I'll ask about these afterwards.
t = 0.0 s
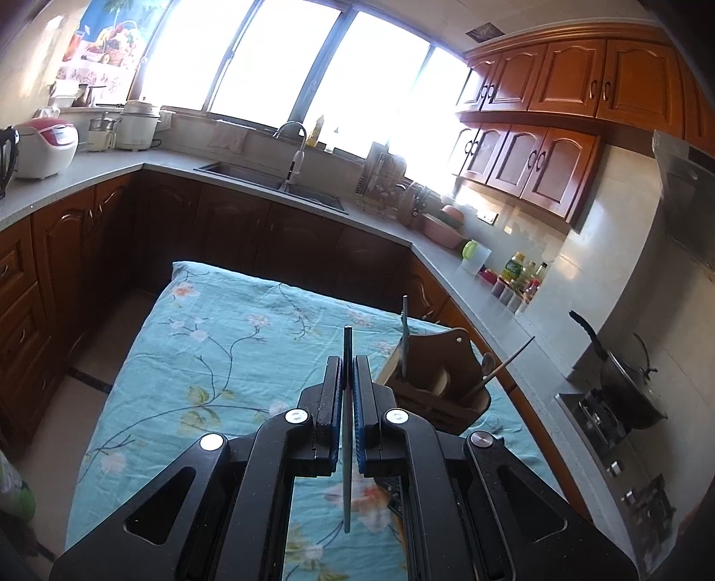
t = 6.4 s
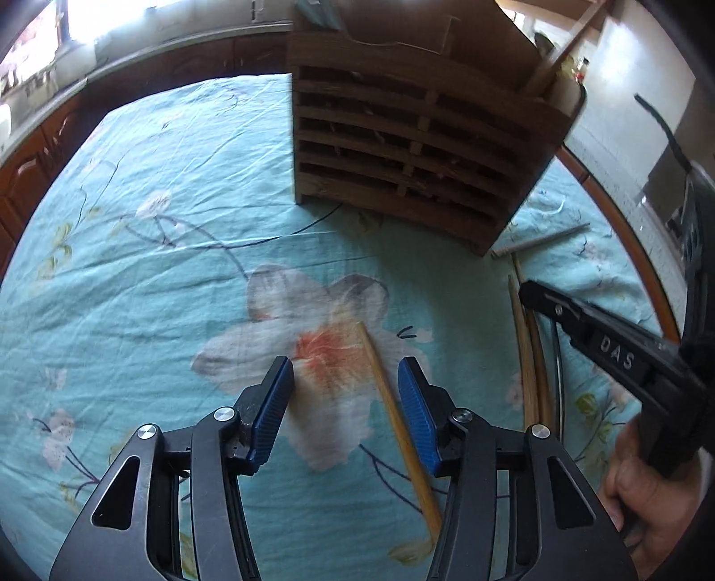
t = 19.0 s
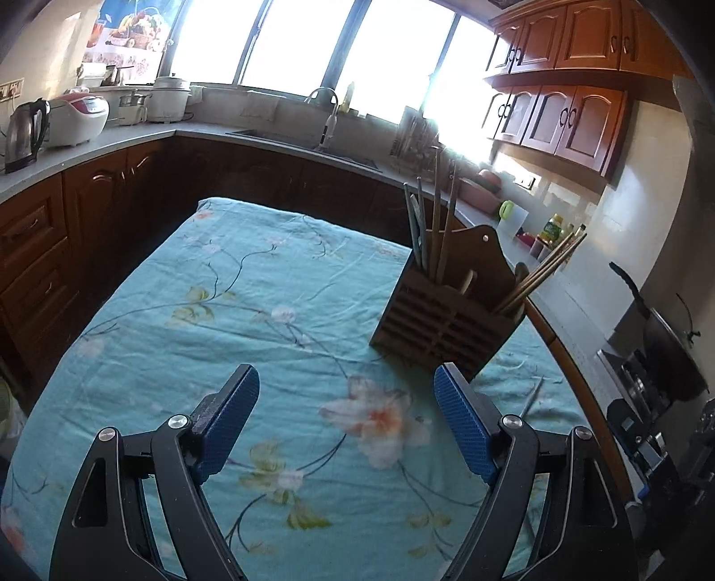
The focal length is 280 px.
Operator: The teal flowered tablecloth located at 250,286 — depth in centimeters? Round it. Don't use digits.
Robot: thirty-five centimetres
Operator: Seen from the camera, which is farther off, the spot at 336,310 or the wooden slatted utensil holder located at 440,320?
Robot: the spot at 336,310
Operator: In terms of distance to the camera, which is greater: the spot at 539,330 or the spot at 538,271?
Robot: the spot at 539,330
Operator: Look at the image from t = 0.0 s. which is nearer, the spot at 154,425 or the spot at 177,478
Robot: the spot at 177,478
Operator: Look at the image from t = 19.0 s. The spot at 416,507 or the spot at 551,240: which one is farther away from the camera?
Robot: the spot at 551,240
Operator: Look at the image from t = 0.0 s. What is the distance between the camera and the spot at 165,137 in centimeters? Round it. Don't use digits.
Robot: one hundred thirty centimetres
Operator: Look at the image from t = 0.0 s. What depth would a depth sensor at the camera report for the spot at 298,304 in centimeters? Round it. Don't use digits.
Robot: fifty-eight centimetres
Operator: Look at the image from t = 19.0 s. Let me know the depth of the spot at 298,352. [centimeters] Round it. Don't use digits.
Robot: twenty-nine centimetres
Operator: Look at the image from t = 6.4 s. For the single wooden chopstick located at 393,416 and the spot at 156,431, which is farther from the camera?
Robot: the single wooden chopstick located at 393,416
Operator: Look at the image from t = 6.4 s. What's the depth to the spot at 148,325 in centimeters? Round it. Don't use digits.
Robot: twelve centimetres
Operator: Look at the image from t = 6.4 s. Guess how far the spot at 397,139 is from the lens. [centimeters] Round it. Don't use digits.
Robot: thirteen centimetres
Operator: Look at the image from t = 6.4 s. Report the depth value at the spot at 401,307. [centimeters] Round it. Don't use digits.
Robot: fifteen centimetres
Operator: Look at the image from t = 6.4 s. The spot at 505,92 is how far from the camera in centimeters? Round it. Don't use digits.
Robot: nine centimetres
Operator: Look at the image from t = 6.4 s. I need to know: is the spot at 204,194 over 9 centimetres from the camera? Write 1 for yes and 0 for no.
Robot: 1
